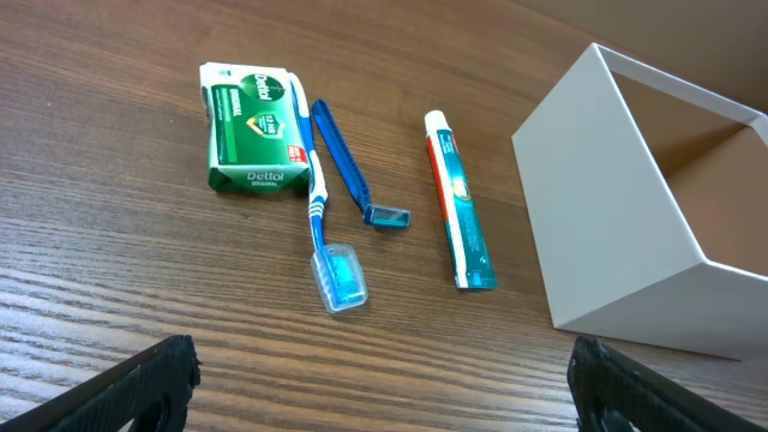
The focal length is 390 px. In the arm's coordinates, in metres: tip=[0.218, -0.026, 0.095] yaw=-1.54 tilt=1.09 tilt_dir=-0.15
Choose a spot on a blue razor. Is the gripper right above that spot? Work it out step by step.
Blue razor: pixel (382, 216)
Spot straight below the gripper: (302, 415)
Offset right in the picture: about 0.034 m
Offset up in the picture: about 0.114 m
Picture right, in the arm's axes = (cos(yaw), sin(yaw)) = (cos(-1.54), sin(-1.54)) = (0.031, -1.000)
Picture up, in the arm's axes = (-sin(yaw), cos(yaw)) = (1.000, 0.031)
Move = offset right * picture right + offset up * picture up = 0.034 * (0.031, -1.000) + 0.114 * (1.000, 0.031) = (0.115, -0.030) m
Target = tip + move = (0.218, -0.026) + (0.115, -0.030) = (0.333, -0.056) m
Distance to move = sqrt(0.115^2 + (-0.030)^2) = 0.119 m
Lined up (within 0.02 m)? 0.119 >= 0.02, so no
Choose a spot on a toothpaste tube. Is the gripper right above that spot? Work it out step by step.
Toothpaste tube: pixel (475, 276)
Spot straight below the gripper: (302, 415)
Offset right in the picture: about 0.098 m
Offset up in the picture: about 0.084 m
Picture right, in the arm's axes = (cos(yaw), sin(yaw)) = (cos(-1.54), sin(-1.54)) = (0.031, -1.000)
Picture up, in the arm's axes = (-sin(yaw), cos(yaw)) = (1.000, 0.031)
Move = offset right * picture right + offset up * picture up = 0.098 * (0.031, -1.000) + 0.084 * (1.000, 0.031) = (0.087, -0.095) m
Target = tip + move = (0.218, -0.026) + (0.087, -0.095) = (0.305, -0.121) m
Distance to move = sqrt(0.087^2 + (-0.095)^2) = 0.129 m
Lined up (within 0.02 m)? 0.129 >= 0.02, so no
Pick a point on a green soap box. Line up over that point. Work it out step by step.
Green soap box: pixel (257, 155)
Spot straight below the gripper: (302, 415)
Offset right in the picture: about -0.046 m
Offset up in the picture: about 0.125 m
Picture right, in the arm's axes = (cos(yaw), sin(yaw)) = (cos(-1.54), sin(-1.54)) = (0.031, -1.000)
Picture up, in the arm's axes = (-sin(yaw), cos(yaw)) = (1.000, 0.031)
Move = offset right * picture right + offset up * picture up = -0.046 * (0.031, -1.000) + 0.125 * (1.000, 0.031) = (0.124, 0.050) m
Target = tip + move = (0.218, -0.026) + (0.124, 0.050) = (0.342, 0.024) m
Distance to move = sqrt(0.124^2 + 0.050^2) = 0.134 m
Lined up already (within 0.02 m)? 0.134 >= 0.02, so no
